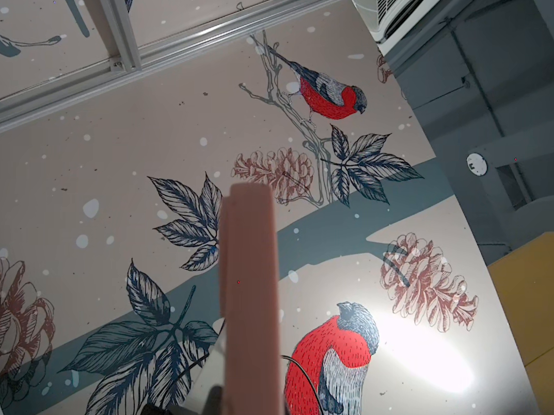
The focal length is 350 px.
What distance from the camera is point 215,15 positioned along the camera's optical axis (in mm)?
708

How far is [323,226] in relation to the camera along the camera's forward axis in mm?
731

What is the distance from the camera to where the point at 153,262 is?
2.149 ft

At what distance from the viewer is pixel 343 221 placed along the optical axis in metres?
0.741

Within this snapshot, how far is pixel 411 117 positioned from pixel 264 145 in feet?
1.096

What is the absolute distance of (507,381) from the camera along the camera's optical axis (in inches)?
31.90

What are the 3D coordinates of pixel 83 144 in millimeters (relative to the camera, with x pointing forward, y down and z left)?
(654, -117, 385)

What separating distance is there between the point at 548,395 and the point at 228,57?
110.8cm

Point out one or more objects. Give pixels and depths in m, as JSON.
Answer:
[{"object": "pink phone case", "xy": [250, 327], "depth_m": 0.068}]

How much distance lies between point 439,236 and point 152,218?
59.7 centimetres

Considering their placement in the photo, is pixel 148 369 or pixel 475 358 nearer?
pixel 148 369

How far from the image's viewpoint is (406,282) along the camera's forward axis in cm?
75.9

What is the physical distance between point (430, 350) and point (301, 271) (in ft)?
1.035

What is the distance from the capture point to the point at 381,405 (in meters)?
0.736

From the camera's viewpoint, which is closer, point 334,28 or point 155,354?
point 155,354

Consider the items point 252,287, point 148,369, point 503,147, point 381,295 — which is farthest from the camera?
point 503,147

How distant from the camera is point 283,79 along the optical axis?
0.759 m

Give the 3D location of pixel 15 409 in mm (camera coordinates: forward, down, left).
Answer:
(589, 340, 473)
